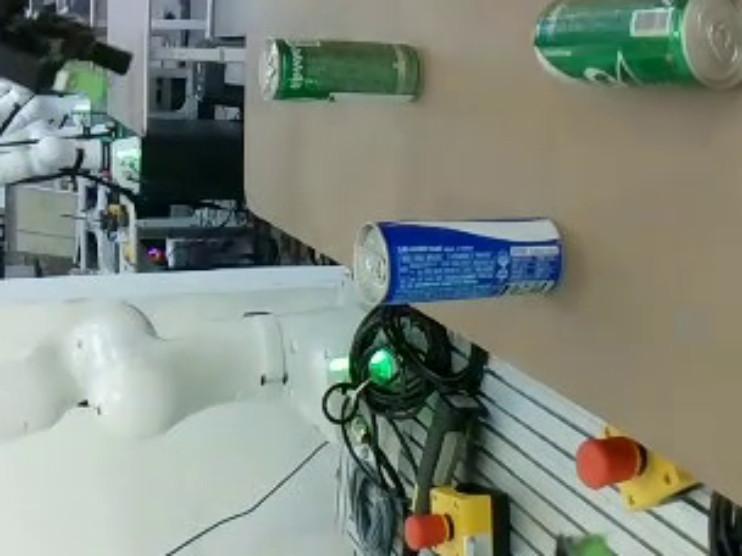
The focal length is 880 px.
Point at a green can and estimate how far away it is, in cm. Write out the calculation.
Position in the image: (298, 69)
Opposite edges: (264, 70), (421, 70)
Size in pixels = 421 − 264 = 157 px
Real size ≈ 13.5 cm
Depth = focal length × real size ÷ size in pixels = 880 × 13.5 ÷ 157 = 75.7 cm
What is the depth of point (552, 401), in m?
0.828
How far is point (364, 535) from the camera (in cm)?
120.3
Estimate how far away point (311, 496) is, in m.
2.083
